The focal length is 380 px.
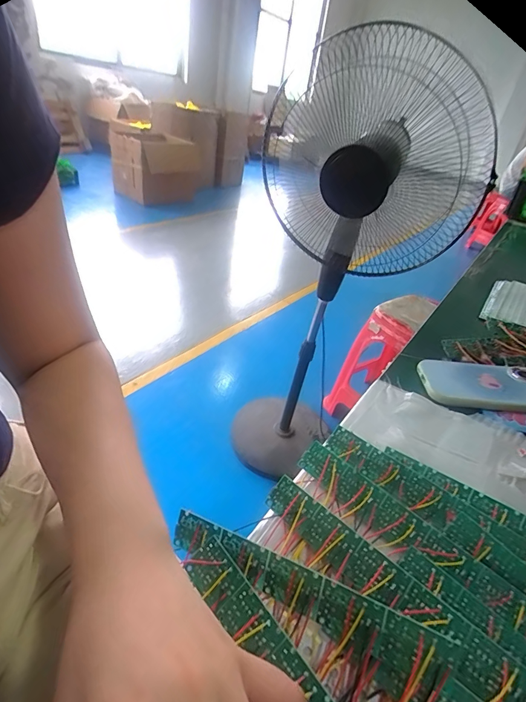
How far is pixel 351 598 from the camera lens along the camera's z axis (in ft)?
0.68

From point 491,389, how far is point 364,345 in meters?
0.91

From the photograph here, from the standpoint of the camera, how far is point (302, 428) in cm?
132.2

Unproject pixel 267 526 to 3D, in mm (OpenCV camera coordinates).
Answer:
(3, 127, 275)

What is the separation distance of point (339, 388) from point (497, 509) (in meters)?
1.13

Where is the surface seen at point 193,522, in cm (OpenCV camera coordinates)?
(-4.7, 11.7, 25.8)

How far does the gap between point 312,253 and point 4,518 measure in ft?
2.36

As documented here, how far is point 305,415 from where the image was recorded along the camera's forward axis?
139.0 cm

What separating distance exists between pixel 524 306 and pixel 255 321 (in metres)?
1.36

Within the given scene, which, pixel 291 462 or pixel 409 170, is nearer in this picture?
pixel 409 170

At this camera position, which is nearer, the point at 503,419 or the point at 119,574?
the point at 119,574

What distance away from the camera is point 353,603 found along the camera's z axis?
0.677ft

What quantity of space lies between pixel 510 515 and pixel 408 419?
13.1 cm

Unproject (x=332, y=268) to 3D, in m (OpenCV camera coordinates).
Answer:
(0.154, -0.183, 0.844)

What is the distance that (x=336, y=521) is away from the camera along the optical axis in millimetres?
261

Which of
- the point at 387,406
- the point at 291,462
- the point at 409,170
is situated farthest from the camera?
the point at 291,462

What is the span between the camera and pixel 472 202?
657 millimetres

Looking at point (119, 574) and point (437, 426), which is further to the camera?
point (437, 426)

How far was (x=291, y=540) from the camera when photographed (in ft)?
0.88

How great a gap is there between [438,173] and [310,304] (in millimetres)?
1249

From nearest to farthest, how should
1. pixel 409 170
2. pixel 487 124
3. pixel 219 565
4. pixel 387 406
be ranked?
pixel 219 565
pixel 387 406
pixel 487 124
pixel 409 170

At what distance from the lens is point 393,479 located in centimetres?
30.5

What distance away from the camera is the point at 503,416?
402 mm
